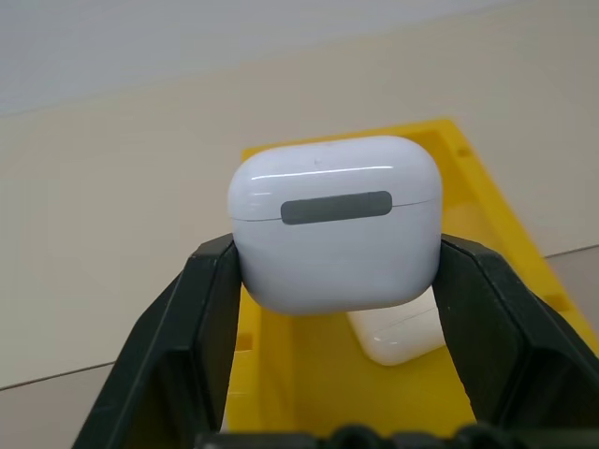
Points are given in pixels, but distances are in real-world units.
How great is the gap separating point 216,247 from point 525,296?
0.210 ft

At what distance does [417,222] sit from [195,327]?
5.2 centimetres

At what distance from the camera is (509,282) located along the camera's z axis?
2.69 inches

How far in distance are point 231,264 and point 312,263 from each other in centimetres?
1.9

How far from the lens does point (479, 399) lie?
0.07 m

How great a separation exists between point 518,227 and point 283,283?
11.3 cm

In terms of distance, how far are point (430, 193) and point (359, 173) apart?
16mm

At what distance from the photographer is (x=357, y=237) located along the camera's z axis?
83 millimetres

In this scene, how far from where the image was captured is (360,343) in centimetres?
17.3

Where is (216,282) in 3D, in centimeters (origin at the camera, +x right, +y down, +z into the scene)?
(-1.7, 1.1, 7.4)

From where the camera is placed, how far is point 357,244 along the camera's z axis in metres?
0.08

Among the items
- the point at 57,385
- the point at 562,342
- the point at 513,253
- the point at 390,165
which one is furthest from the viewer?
the point at 57,385

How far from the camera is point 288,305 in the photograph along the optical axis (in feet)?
0.29

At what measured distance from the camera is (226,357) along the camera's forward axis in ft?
0.26

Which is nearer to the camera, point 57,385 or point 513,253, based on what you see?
point 513,253

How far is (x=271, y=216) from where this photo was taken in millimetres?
82

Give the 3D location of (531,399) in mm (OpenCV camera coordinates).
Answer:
(40, 30, 63)

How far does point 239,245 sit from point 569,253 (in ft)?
0.65

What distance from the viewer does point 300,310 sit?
8.9 centimetres

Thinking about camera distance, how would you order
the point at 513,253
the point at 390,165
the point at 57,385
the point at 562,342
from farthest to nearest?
the point at 57,385
the point at 513,253
the point at 390,165
the point at 562,342

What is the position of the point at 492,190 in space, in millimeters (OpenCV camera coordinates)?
(87, -16, 165)

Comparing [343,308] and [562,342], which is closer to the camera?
[562,342]

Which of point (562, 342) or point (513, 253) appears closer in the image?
point (562, 342)
